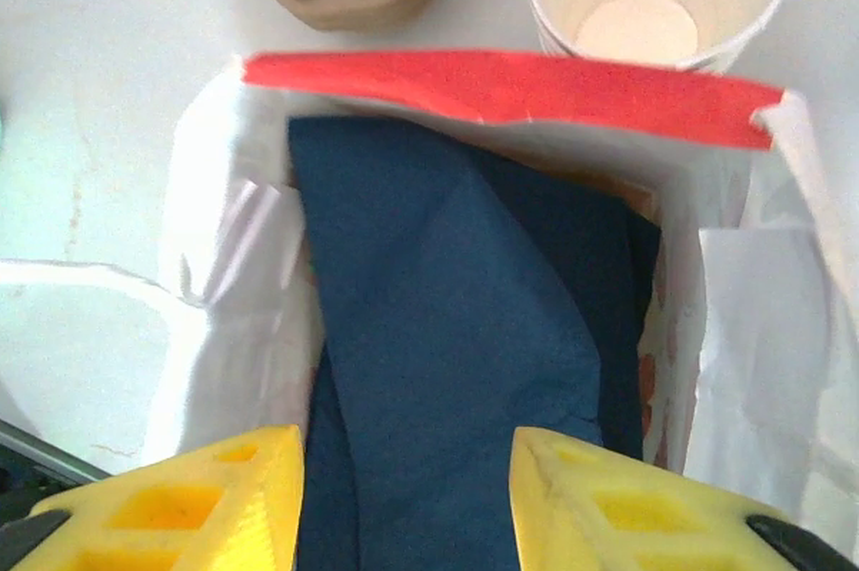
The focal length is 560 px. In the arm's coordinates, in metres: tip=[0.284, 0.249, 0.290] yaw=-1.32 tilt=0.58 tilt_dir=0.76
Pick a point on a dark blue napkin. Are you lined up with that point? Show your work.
Dark blue napkin: at (463, 344)
Where the gripper would land: (496, 363)
Gap right in the image ≈ -0.011 m
Gap up in the image ≈ 0.006 m
Image right, in the arm's axes = (cos(yaw), sin(yaw)) = (cos(-1.32), sin(-1.32)) = (0.248, -0.969)
Image up, in the arm's axes = (-sin(yaw), cos(yaw)) = (0.969, 0.248)
Move = gap right × image right + gap up × image up = -0.011 × (0.248, -0.969) + 0.006 × (0.969, 0.248) = (0.003, 0.012) m
Target = tip + move = (0.284, 0.249) + (0.003, 0.012) = (0.287, 0.261) m
Length of the move = √(0.003² + 0.012²) = 0.012 m
Lined up (within 0.02 m)? 0.012 < 0.02, so yes
